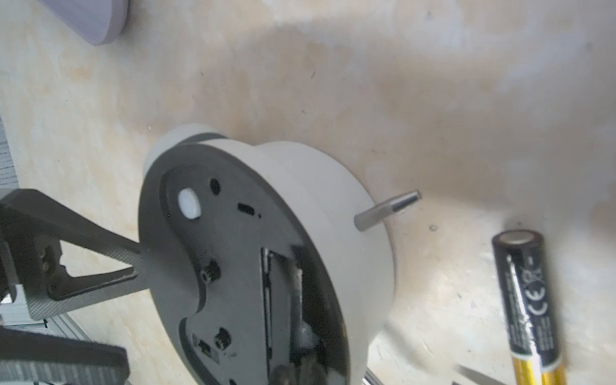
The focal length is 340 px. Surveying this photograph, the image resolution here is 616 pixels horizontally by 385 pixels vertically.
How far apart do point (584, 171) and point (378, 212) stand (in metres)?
0.06

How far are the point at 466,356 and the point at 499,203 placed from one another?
0.06 metres

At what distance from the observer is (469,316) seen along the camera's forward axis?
13.2cm

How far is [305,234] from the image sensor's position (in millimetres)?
102

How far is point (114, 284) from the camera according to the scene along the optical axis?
6.88 inches

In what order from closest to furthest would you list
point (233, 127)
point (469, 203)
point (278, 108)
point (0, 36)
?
point (469, 203)
point (278, 108)
point (233, 127)
point (0, 36)

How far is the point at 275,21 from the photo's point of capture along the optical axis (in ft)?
0.49

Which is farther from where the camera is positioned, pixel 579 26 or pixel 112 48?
pixel 112 48

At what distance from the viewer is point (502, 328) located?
126mm

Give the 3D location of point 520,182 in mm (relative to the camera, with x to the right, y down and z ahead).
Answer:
(66, -3, 109)

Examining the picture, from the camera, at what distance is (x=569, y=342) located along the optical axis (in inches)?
4.47

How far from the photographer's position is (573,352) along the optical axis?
0.11 m

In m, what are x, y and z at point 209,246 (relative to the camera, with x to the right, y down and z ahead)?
(-0.037, 0.019, 0.129)

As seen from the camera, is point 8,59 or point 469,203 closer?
point 469,203

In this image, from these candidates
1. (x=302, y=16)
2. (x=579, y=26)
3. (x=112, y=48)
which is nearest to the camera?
(x=579, y=26)

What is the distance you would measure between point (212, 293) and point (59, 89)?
0.31 metres

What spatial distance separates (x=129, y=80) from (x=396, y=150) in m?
0.21

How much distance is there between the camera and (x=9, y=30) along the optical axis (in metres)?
0.36

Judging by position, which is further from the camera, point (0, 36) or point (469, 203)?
point (0, 36)

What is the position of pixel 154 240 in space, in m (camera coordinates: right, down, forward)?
(-0.067, 0.019, 0.147)

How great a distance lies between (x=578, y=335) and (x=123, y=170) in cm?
30.2

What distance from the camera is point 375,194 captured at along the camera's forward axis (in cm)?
14.2
